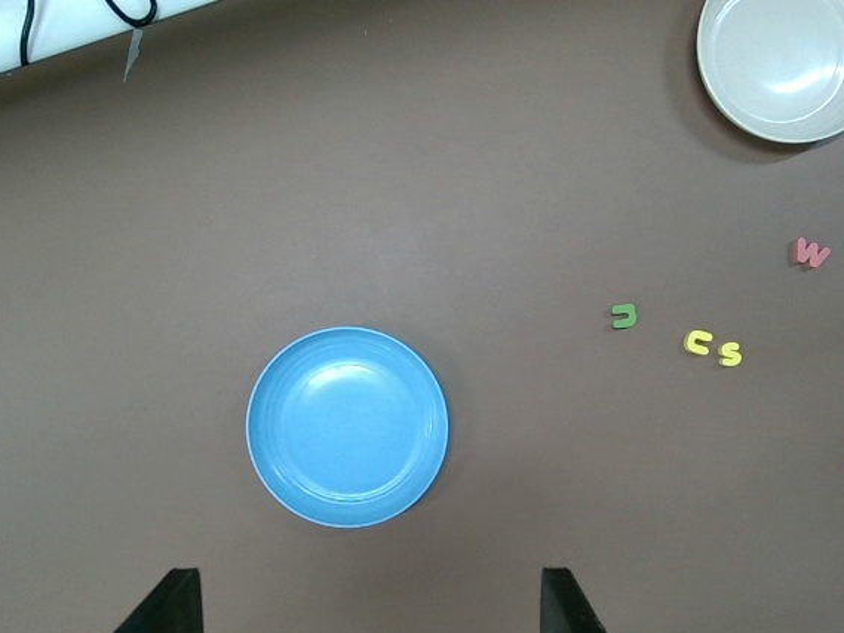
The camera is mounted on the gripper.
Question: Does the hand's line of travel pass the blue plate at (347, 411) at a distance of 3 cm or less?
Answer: No.

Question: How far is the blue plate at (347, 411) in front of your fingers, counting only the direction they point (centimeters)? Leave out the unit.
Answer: 41.6

